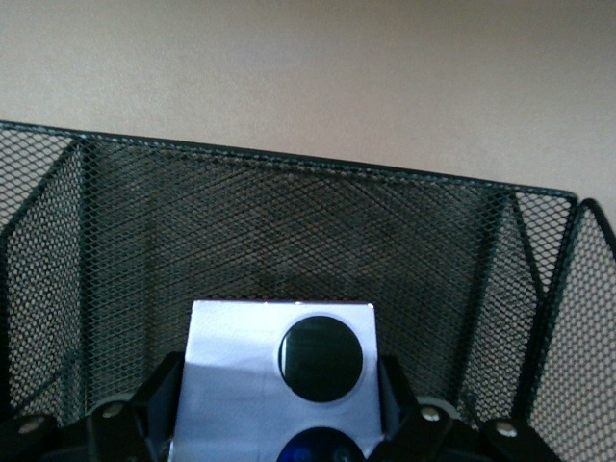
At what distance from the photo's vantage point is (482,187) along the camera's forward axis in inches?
8.29

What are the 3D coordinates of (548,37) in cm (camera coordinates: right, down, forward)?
(13.2, -10.8, 20.4)

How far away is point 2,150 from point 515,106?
293 millimetres

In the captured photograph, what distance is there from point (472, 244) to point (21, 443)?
219mm

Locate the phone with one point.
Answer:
[240,374]

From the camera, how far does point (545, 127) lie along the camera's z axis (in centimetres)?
21.4

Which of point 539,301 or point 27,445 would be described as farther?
point 539,301

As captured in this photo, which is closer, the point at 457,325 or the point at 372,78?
the point at 372,78

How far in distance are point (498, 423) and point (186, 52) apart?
21.8 cm

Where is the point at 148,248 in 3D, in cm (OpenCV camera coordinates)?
(-9.7, 1.0, 22.2)

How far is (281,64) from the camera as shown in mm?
205

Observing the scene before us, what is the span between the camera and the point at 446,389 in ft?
0.794

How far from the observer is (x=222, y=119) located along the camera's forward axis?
21.0 centimetres

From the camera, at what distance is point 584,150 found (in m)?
0.217

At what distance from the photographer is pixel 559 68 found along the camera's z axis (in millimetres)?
207

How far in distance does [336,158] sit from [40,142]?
0.518ft

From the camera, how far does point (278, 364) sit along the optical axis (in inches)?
5.49

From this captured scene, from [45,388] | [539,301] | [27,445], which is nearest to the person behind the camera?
[27,445]
